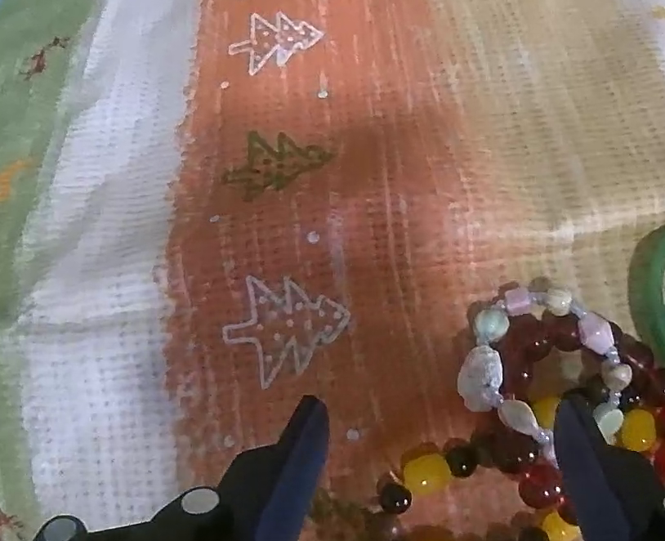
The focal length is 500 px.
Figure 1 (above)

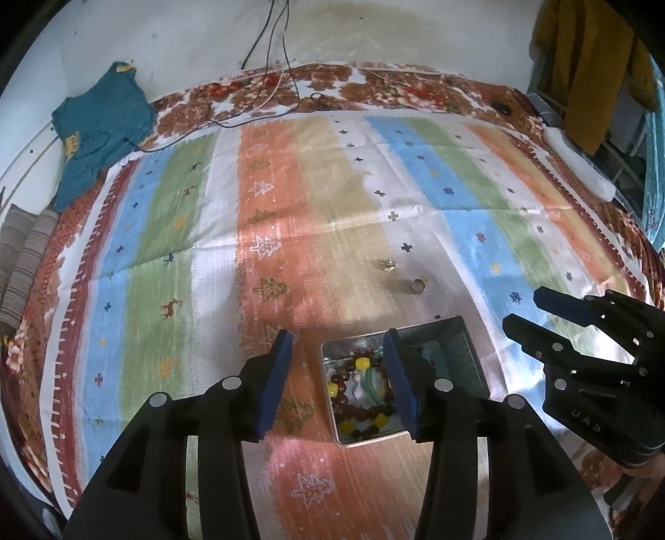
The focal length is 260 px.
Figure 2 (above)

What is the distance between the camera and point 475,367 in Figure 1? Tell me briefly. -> Roughly 13.8 cm.
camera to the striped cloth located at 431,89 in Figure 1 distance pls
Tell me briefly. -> Its depth is about 18.7 cm.
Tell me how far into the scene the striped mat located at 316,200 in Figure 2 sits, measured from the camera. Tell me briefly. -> It's about 38.9 cm away.
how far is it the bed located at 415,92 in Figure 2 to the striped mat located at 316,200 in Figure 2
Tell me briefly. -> About 66.4 cm.
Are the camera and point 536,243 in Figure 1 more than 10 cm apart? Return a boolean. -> True
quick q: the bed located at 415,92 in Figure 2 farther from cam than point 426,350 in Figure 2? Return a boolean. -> True
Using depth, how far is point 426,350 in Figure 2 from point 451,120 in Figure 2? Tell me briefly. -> Around 72.5 cm, point to point.
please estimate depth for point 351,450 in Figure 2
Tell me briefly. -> I'd estimate 20.4 cm.
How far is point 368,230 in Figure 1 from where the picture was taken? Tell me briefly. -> The camera is 16.7 cm from point 368,230 in Figure 1.
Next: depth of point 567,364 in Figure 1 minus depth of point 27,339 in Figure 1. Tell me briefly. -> My estimate is -2.5 cm.
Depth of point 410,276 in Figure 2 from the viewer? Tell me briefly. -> Approximately 32.1 cm.
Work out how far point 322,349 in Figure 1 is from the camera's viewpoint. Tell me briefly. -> The camera is 15.8 cm from point 322,349 in Figure 1.
